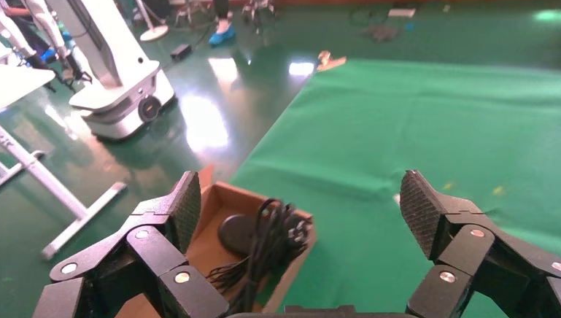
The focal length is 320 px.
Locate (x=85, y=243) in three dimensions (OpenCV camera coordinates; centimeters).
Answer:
(-106.8, 46.7, 172.3)

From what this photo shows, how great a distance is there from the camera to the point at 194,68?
128.00 inches

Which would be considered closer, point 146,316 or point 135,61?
point 146,316

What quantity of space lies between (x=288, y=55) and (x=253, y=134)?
113.8cm

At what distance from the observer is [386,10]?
3223mm

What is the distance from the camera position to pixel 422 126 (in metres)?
0.592

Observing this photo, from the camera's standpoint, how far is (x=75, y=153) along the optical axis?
8.094ft

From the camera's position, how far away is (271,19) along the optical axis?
377.0cm

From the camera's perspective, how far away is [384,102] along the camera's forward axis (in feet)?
2.190

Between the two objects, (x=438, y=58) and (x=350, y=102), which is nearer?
(x=350, y=102)

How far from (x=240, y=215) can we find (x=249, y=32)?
11.418ft

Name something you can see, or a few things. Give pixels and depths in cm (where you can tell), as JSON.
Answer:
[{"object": "power cord", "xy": [269, 237]}, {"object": "box", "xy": [303, 241], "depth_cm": 41.3}, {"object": "mouse", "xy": [233, 231], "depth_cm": 49.0}]

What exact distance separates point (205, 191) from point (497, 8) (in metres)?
3.291

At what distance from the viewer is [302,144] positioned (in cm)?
62.8

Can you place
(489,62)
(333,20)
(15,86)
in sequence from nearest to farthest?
(15,86) → (489,62) → (333,20)

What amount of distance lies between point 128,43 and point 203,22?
1945 millimetres

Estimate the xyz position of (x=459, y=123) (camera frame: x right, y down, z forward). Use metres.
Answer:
(0.325, -0.064, 0.575)

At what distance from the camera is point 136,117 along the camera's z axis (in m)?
2.499
